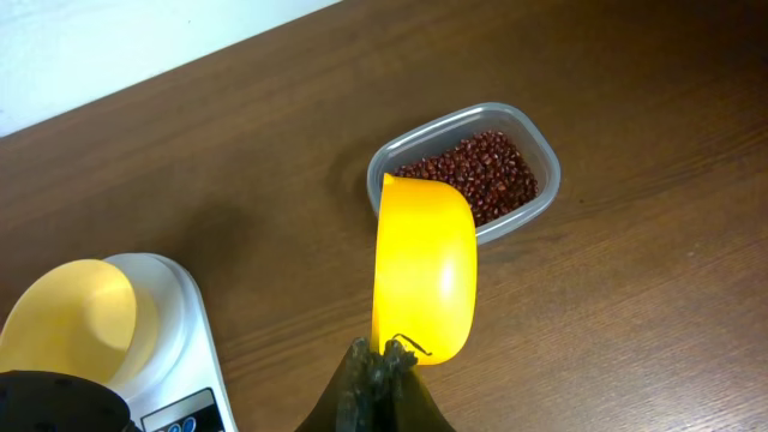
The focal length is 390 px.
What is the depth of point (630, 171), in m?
0.403
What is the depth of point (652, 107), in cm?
42.9
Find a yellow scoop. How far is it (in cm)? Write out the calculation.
Location: (425, 286)
Endpoints: (376, 267), (476, 273)
Apparent span = √((476 − 376)² + (273 − 267)²) = 100 px
Physical span ≈ 2.5 cm
Distance = focal length × physical span / apparent span = 390 × 2.5 / 100 = 9.8 cm
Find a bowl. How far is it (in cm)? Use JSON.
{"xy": [433, 138], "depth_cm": 37.1}
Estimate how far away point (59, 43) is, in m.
0.450
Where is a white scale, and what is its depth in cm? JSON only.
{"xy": [174, 394], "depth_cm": 34.7}
